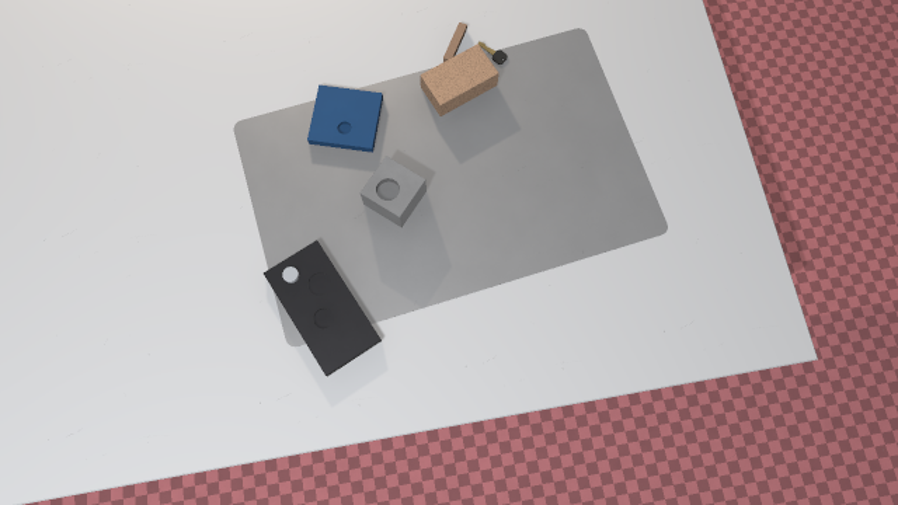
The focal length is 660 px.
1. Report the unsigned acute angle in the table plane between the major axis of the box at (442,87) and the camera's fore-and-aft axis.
57 degrees.
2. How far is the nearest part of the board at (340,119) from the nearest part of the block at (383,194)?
4 cm.
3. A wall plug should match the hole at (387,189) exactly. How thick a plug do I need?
3 cm.
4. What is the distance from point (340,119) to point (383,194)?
15 cm.
